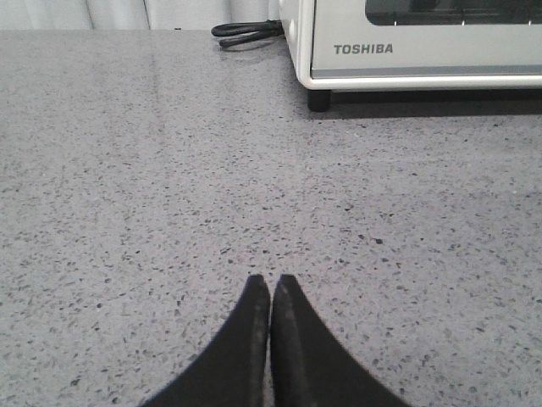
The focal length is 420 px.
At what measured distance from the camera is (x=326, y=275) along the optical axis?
188 mm

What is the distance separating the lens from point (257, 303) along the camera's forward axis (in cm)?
9.3

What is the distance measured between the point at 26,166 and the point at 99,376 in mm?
174

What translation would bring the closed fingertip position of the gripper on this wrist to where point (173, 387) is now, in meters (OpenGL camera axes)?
(-0.015, 0.002, 0.052)

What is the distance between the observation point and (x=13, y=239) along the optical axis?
0.212 meters

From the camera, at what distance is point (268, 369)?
0.432ft

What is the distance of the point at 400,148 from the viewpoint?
0.281m

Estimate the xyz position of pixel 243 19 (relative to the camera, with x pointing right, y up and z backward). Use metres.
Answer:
(-0.038, 0.225, -0.567)

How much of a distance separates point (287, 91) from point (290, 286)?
11.41 inches

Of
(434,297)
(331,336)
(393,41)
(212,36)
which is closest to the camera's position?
(331,336)

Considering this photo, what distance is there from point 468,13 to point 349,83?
0.286 ft

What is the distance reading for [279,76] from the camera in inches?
16.00

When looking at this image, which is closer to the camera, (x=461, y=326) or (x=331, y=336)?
(x=331, y=336)

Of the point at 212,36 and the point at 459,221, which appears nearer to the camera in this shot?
the point at 459,221

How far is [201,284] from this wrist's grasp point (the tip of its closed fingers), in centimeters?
7.6

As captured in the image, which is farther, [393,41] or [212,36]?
[212,36]

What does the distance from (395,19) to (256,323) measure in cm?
25.3

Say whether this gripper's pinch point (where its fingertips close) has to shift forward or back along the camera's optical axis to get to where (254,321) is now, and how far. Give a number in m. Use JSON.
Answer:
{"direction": "back", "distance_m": 0.030}

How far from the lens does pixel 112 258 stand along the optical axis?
199 mm

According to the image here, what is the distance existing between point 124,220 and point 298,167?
0.108 meters

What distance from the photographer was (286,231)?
0.214 m

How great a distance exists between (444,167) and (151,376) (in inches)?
7.96

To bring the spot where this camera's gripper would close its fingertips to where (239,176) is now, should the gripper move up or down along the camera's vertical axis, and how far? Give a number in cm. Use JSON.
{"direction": "up", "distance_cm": 3.9}

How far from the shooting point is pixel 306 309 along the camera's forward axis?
9.1 cm

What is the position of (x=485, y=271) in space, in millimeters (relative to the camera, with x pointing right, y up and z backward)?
(96, -38, -188)

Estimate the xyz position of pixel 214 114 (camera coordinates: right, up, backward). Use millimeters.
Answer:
(-46, 58, -335)

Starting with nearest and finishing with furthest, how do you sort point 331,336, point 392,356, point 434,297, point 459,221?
point 331,336 → point 392,356 → point 434,297 → point 459,221
